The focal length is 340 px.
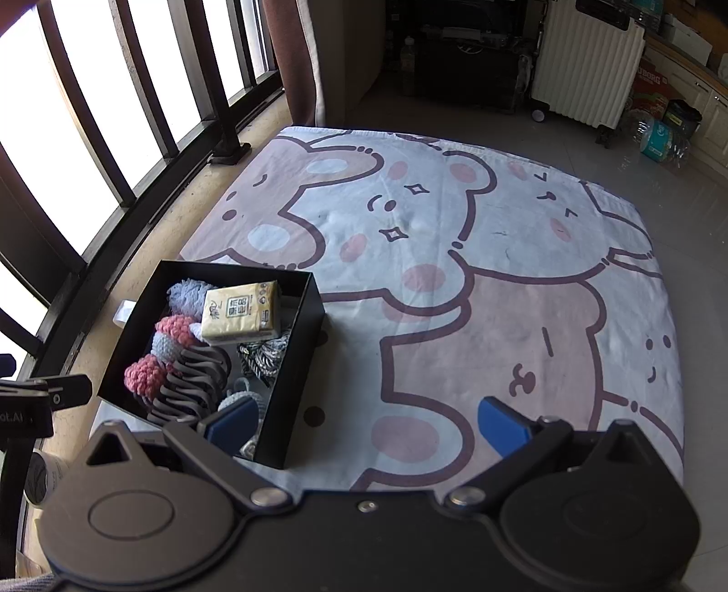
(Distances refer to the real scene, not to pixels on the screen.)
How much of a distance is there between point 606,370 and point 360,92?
0.988m

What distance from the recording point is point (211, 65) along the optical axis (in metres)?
0.453

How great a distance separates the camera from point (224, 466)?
0.060 m

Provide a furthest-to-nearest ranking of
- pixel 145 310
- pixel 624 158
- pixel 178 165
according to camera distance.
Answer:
1. pixel 624 158
2. pixel 178 165
3. pixel 145 310

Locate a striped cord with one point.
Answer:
[266,355]

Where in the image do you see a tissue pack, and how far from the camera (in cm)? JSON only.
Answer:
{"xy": [240, 312], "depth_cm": 29.0}

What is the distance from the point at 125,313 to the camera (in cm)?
36.0

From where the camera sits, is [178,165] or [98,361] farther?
[178,165]

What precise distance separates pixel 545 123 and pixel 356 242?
1018 millimetres

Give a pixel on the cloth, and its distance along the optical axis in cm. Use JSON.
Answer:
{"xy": [455, 227], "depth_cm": 42.0}

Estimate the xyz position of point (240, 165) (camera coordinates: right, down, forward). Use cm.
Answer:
(-27.4, -31.3, 61.8)

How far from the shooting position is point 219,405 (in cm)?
27.1

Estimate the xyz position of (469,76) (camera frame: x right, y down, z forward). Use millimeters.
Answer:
(316, -770, 857)

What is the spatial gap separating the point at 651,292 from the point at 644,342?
3.87 inches

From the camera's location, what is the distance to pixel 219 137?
1.861 ft

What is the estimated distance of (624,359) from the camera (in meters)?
0.317

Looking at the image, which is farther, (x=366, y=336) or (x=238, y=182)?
(x=238, y=182)

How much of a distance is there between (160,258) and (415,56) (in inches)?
37.97

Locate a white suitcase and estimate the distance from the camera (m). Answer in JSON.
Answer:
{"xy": [587, 63], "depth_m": 0.689}

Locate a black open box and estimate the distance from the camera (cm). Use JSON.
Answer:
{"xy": [302, 364], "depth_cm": 30.2}

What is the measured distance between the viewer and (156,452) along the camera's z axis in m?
0.070

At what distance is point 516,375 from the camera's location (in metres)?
0.315
